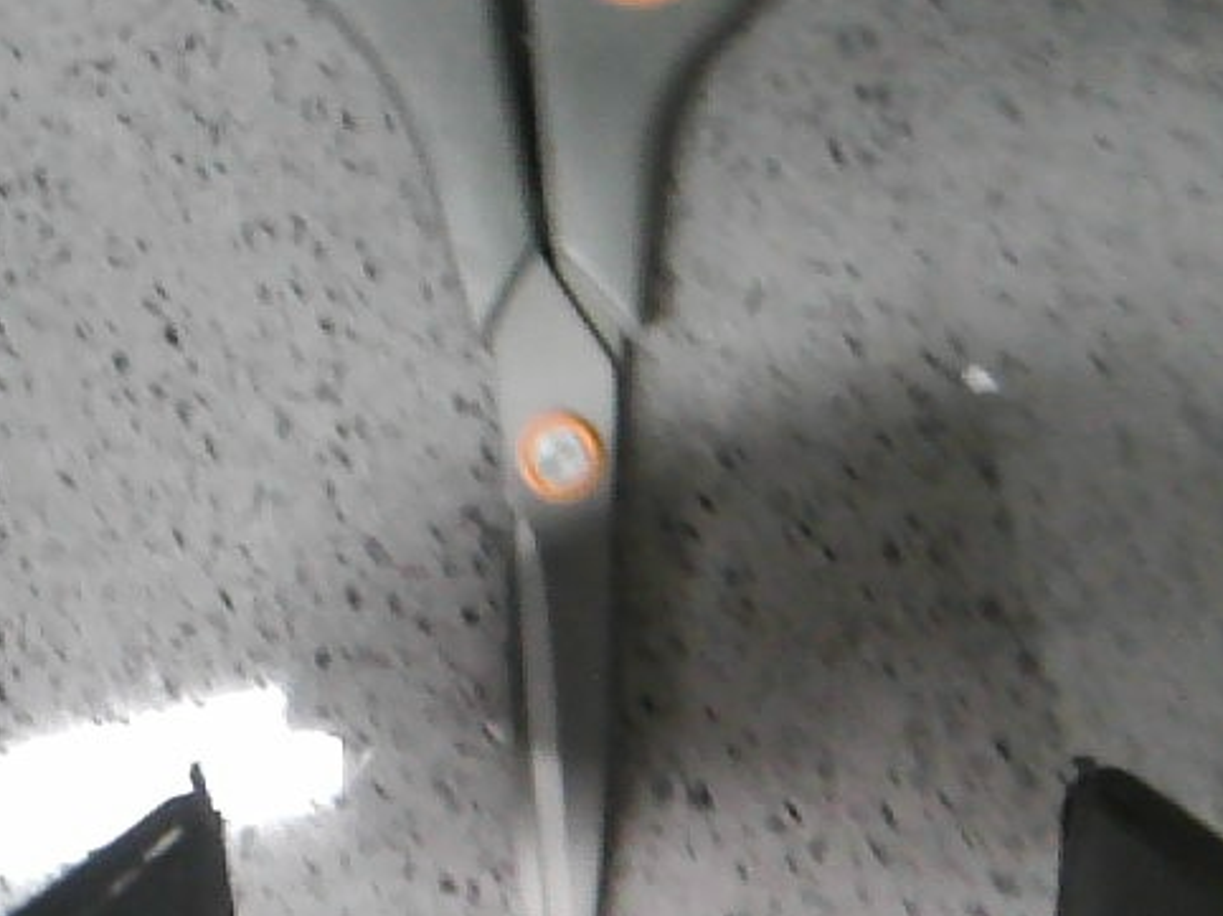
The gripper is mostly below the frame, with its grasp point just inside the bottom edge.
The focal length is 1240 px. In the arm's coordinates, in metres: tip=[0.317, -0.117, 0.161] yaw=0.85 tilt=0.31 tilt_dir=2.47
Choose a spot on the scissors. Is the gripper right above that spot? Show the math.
Scissors: pixel (541, 67)
Where the gripper would land: (658, 743)
Offset right in the picture ~ -0.012 m
Offset up in the picture ~ 0.089 m
Picture right, in the arm's axes = (cos(yaw), sin(yaw)) = (cos(0.85), sin(0.85)) = (0.660, 0.751)
Picture up, in the arm's axes = (-sin(yaw), cos(yaw)) = (-0.751, 0.660)
Move = offset right * picture right + offset up * picture up = -0.012 * (0.660, 0.751) + 0.089 * (-0.751, 0.660) = (-0.075, 0.050) m
Target = tip + move = (0.317, -0.117) + (-0.075, 0.050) = (0.242, -0.067) m
Length of the move = sqrt((-0.075)**2 + 0.050**2) = 0.090 m
Lined up (within 0.02 m)? 0.090 >= 0.02, so no
